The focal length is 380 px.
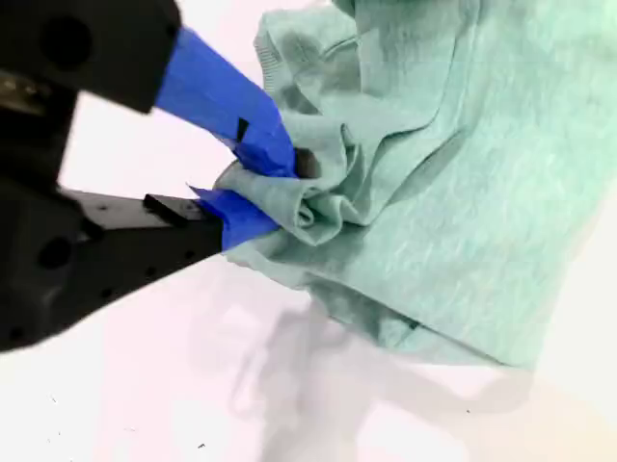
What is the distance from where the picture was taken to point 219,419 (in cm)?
19.5

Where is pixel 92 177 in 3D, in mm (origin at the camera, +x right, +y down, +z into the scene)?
(-159, -43, 273)

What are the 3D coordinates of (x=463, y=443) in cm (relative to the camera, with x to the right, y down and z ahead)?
(4.9, 6.7, 12.2)

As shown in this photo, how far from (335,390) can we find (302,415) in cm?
2.3

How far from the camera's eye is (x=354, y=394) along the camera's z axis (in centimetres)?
14.5

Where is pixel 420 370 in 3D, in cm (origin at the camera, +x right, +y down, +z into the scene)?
(3.7, 4.6, 12.9)

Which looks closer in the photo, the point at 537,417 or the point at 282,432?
the point at 537,417

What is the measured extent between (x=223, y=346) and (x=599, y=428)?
151 millimetres

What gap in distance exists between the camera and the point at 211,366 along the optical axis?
0.646 ft

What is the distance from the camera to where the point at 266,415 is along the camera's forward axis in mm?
175

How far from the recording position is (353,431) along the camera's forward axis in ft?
0.481

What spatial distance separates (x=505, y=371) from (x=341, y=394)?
0.062 m

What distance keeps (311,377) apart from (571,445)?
8.9 cm

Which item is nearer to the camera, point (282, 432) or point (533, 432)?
point (533, 432)

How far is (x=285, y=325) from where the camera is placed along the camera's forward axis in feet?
0.540

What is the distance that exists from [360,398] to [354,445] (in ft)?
0.065

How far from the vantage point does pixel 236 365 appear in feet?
0.607

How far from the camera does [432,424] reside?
128 millimetres

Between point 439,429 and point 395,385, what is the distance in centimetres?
1.9

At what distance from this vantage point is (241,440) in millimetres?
186
